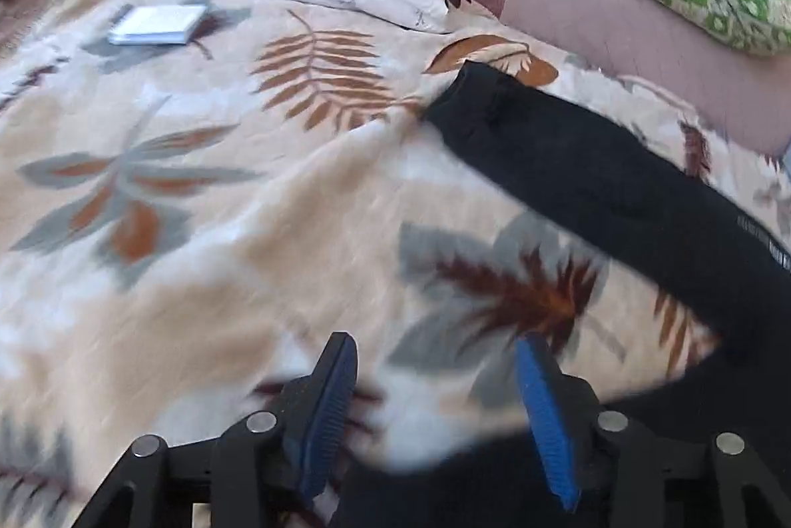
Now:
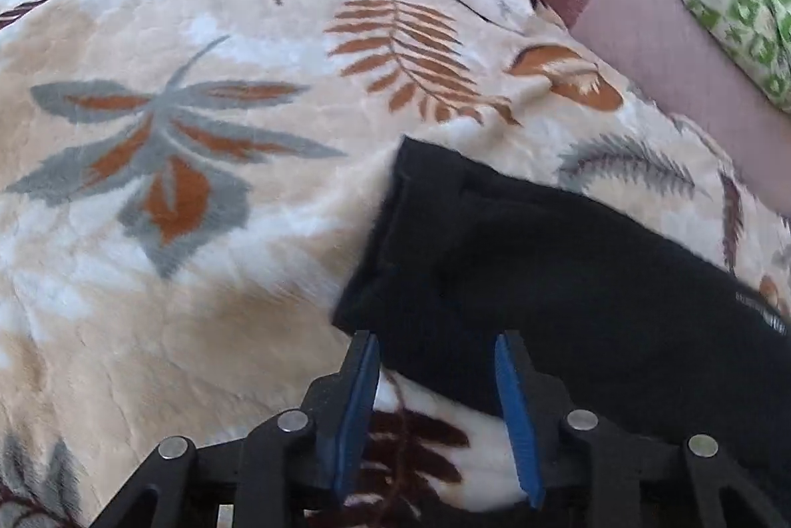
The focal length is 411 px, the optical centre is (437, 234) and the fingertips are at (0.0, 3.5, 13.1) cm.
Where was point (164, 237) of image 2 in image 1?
[127, 262]
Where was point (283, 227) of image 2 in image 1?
[212, 238]
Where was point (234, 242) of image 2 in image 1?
[176, 256]
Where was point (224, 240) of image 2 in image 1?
[170, 256]
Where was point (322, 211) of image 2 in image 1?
[244, 220]
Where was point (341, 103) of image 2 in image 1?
[264, 132]
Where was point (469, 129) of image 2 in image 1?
[376, 130]
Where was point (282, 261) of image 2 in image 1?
[212, 263]
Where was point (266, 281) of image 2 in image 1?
[201, 280]
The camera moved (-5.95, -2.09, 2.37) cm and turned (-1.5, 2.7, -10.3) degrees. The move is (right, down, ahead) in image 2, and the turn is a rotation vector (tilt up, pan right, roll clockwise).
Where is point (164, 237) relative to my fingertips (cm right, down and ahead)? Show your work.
In image 1: (127, 262)
Lens distortion: too large to triangulate
Depth by eye ≈ 13.7 cm
Right of the camera ≈ -10.9 cm
Down from the camera ≈ 0.1 cm
From the fingertips = (right, down, depth) - fingertips = (-10.9, 0.1, 13.7) - (0.0, 3.5, 13.1) = (-10.9, -3.4, 0.6) cm
Would the fingertips close on that exact spot? no
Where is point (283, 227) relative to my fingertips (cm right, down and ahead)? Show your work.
In image 1: (212, 238)
Lens distortion: too large to triangulate
Depth by eye ≈ 15.9 cm
Right of the camera ≈ -6.3 cm
Down from the camera ≈ -0.3 cm
From the fingertips = (right, down, depth) - fingertips = (-6.3, -0.3, 15.9) - (0.0, 3.5, 13.1) = (-6.3, -3.8, 2.8) cm
Would the fingertips close on that exact spot? no
